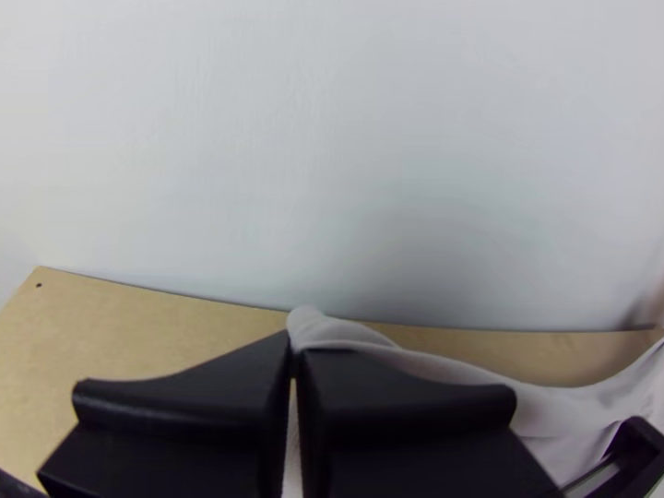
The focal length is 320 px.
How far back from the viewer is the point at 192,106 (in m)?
0.182

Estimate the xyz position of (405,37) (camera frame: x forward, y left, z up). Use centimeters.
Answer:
(17.1, -5.2, 13.7)

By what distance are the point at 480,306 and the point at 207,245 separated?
0.278 metres

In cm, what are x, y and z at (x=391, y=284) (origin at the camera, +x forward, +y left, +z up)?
(28.2, -5.4, -3.2)

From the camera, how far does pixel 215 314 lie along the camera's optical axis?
243mm

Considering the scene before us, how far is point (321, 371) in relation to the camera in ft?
0.211

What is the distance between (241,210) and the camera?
0.751 feet

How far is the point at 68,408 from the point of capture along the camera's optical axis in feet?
0.448

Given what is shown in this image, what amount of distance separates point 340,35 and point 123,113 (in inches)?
6.22

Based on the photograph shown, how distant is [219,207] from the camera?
22.5 centimetres

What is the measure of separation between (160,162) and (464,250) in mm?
259

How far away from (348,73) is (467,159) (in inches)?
4.30

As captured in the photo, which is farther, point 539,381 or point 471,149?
point 539,381

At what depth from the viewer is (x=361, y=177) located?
0.735 ft

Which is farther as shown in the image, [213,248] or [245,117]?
[213,248]

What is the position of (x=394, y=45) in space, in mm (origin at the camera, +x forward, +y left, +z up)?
(174, -44, 131)

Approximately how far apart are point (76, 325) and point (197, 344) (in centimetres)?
10.9

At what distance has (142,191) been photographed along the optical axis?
210mm

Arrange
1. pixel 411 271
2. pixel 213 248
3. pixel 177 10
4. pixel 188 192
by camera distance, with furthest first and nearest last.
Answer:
1. pixel 411 271
2. pixel 213 248
3. pixel 188 192
4. pixel 177 10

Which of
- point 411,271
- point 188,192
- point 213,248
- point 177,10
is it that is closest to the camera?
point 177,10

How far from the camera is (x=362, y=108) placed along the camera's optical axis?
197 millimetres

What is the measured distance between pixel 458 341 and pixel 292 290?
0.530 feet
